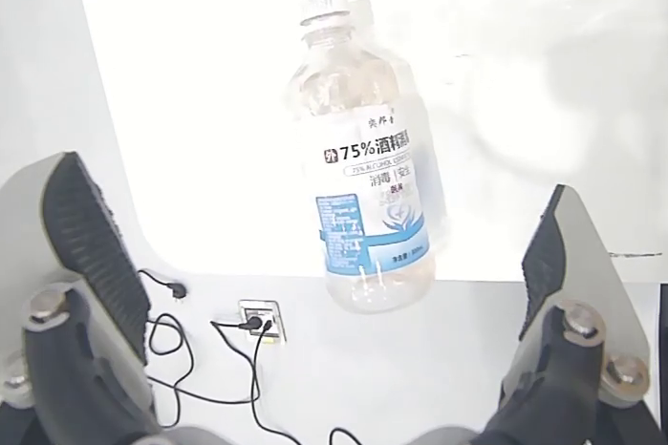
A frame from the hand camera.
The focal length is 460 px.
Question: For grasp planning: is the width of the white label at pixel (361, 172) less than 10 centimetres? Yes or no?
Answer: Yes.

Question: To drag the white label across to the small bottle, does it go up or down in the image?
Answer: down

